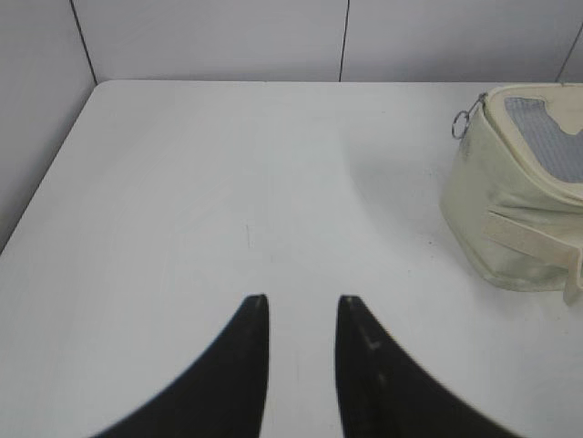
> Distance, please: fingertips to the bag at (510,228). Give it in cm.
Approximately 32.6 centimeters.
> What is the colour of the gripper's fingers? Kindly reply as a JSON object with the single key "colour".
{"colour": "black"}
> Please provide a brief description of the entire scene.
A plain white surface fills most of the view, with grey panels along its far and left sides. A beige object resembling a fabric bag or carrier, with a dark mesh panel and a small clip, stands at the right edge and is partly out of view. Two dark gripper fingers extend from the bottom of the photo.
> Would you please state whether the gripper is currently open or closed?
The gripper is open, with a clear gap between its two fingers.
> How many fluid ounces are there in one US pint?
16 US fluid ounces
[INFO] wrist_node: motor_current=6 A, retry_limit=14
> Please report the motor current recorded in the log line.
6 A
